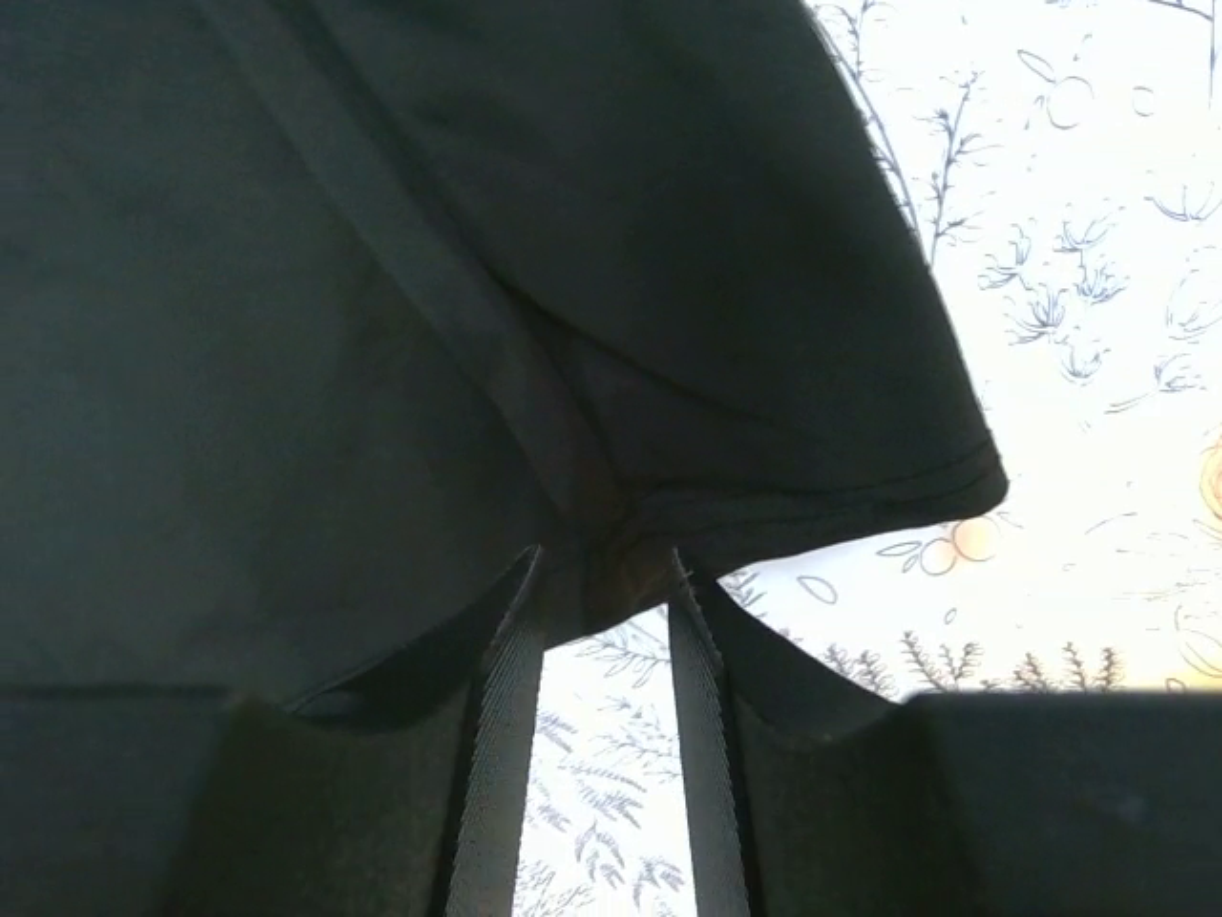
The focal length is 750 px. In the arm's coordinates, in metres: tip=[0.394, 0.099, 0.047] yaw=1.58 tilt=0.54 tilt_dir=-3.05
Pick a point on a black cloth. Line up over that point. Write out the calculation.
Black cloth: pixel (260, 472)
Spot straight below the gripper: (612, 504)
Gap right in the picture ≈ -0.085 m
Gap up in the picture ≈ 0.006 m
Picture right, in the arm's axes = (cos(yaw), sin(yaw)) = (cos(1.58), sin(1.58)) = (-0.009, 1.000)
Picture up, in the arm's axes = (-sin(yaw), cos(yaw)) = (-1.000, -0.009)
Move = gap right × picture right + gap up × picture up = -0.085 × (-0.009, 1.000) + 0.006 × (-1.000, -0.009) = (-0.005, -0.085) m
New position = tip + move = (0.394, 0.099) + (-0.005, -0.085) = (0.389, 0.014) m
Distance to move = √((-0.005)² + (-0.085)²) = 0.085 m
Lined up before the move (within 0.02 m)? 0.085 ≥ 0.02, so no
